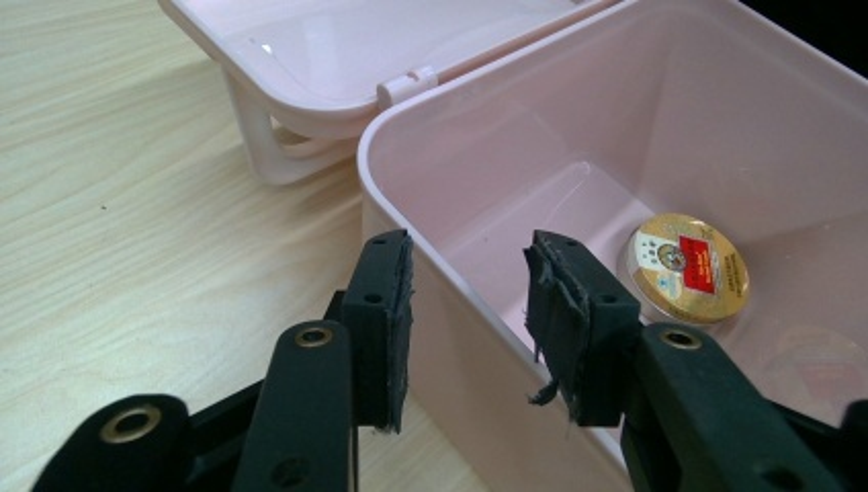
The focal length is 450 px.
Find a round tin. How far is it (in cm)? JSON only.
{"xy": [682, 271], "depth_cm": 25.1}
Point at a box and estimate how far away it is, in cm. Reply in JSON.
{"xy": [658, 107], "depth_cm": 26.4}
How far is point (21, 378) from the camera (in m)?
0.196
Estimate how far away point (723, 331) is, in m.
0.257
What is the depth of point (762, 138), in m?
0.231
